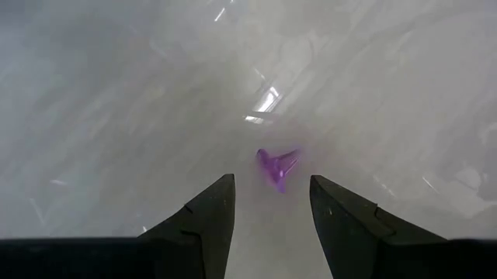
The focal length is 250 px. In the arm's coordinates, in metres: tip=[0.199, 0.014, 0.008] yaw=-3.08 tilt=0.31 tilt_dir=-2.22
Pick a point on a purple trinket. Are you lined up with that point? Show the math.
Purple trinket: at (276, 166)
Spot straight below the gripper: (264, 175)
Gap right in the image ≈ 0.006 m
Gap up in the image ≈ 0.005 m
Image right, in the arm's axes = (cos(yaw), sin(yaw)) = (cos(-3.08), sin(-3.08)) = (-0.998, -0.062)
Image up, in the arm's axes = (-sin(yaw), cos(yaw)) = (0.062, -0.998)
Move = gap right * image right + gap up * image up = 0.006 * (-0.998, -0.062) + 0.005 * (0.062, -0.998) = (-0.006, -0.005) m
New position = tip + move = (0.199, 0.014) + (-0.006, -0.005) = (0.193, 0.009) m
Length of the move = sqrt((-0.006)^2 + (-0.005)^2) = 0.008 m
Lined up (within 0.02 m)? 0.008 < 0.02, so yes
